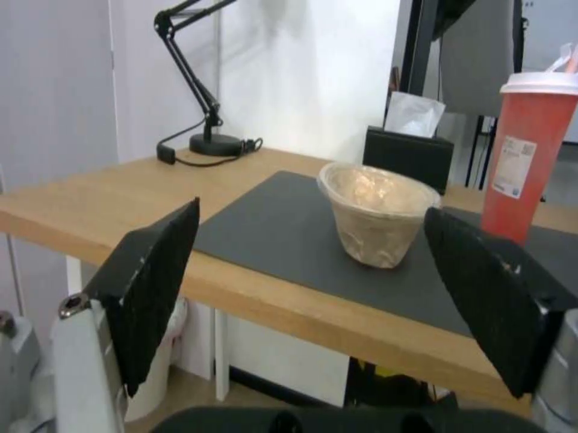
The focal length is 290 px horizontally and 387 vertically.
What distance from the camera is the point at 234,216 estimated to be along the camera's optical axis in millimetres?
437

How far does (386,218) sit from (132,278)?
0.245 m

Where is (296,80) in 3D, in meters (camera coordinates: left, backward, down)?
(-0.025, -0.891, -0.321)

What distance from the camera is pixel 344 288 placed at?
0.310m

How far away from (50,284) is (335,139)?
3.069ft

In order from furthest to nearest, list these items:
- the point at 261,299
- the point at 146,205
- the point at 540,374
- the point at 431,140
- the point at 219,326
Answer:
the point at 219,326 > the point at 431,140 > the point at 146,205 > the point at 261,299 > the point at 540,374

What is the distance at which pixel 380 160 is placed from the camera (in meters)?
0.707

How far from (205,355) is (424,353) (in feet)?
3.639

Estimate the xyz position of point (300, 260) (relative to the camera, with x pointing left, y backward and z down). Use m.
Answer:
(-0.015, -0.352, 0.036)

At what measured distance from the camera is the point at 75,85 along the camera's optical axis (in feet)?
2.893

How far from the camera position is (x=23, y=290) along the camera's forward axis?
80.8cm

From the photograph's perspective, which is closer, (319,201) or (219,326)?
(319,201)

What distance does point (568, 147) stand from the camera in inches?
88.13

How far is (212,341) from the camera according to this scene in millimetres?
1185

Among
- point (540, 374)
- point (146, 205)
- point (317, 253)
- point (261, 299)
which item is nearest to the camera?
point (540, 374)

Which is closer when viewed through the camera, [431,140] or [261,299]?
[261,299]

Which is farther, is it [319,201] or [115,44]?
[115,44]

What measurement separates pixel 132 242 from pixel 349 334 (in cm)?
21.0

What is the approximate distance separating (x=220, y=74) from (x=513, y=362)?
1006mm

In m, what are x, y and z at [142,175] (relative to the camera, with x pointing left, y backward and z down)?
(0.280, -0.560, -0.066)

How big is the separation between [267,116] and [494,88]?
56.03 inches

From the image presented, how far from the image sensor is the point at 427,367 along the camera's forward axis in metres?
0.245

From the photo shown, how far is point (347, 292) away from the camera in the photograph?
1.005 ft
